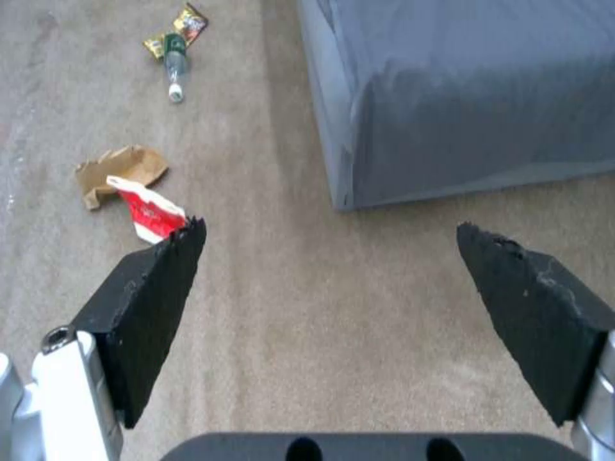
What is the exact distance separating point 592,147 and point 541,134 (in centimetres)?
14.3

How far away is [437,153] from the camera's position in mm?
483

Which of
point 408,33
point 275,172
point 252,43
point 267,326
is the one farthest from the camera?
point 252,43

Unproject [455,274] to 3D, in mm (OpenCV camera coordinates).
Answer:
(299, 65, 636)

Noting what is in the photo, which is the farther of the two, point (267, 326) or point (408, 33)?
point (267, 326)

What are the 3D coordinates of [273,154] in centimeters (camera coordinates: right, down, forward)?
(-8.6, -14.1, 76.1)

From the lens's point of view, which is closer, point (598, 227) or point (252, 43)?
point (598, 227)

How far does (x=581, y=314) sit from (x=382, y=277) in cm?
56.6

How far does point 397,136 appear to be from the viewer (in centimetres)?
44.3

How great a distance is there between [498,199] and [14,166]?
3.746 feet

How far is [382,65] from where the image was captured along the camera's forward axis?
0.40m

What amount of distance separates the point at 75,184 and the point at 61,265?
16.3 centimetres

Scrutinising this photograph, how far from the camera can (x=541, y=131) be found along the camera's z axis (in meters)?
0.51

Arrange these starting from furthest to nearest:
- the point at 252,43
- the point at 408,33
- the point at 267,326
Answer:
the point at 252,43 > the point at 267,326 > the point at 408,33

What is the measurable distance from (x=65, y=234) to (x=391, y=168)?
682mm

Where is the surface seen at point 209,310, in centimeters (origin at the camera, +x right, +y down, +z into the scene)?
(-19.1, 11.4, 60.1)

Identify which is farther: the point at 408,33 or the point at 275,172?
the point at 275,172

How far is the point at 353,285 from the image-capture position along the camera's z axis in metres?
0.62

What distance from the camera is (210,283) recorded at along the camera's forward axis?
2.045 feet

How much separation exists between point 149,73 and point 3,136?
0.37 m

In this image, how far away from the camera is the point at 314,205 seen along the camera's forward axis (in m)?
0.70

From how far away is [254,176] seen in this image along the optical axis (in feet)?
2.40

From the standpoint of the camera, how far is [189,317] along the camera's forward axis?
59.4cm
